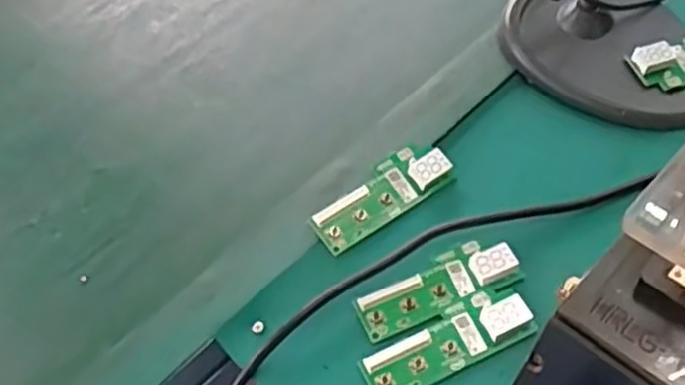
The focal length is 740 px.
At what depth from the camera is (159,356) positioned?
0.434m

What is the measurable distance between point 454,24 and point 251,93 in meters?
0.170

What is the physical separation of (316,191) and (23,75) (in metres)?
0.278

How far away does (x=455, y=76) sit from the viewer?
54.3 cm

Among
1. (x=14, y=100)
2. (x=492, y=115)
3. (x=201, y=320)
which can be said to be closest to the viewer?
(x=201, y=320)

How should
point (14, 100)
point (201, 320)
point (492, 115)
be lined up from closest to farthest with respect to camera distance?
point (201, 320), point (492, 115), point (14, 100)

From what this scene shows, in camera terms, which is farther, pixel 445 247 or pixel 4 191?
pixel 4 191

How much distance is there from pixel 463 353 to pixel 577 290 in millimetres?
94

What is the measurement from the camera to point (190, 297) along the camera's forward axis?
0.457 metres

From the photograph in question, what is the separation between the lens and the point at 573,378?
33.0 cm

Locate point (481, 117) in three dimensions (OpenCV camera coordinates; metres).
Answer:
(0.099, -0.053, 0.522)

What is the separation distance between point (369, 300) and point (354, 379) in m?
0.048

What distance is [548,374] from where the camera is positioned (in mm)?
338

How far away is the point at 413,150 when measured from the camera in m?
0.497

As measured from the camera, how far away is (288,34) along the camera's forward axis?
609 mm

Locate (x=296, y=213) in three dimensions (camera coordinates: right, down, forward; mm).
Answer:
(-29, 14, 483)

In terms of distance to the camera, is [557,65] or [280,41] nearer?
[557,65]

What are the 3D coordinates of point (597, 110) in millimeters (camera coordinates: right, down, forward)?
(181, -58, 518)

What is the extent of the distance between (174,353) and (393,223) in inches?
6.12

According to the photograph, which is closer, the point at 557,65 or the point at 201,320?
the point at 201,320

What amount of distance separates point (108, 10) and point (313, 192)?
0.289 meters

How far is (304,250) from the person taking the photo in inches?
18.35

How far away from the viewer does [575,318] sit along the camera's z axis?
1.109 feet
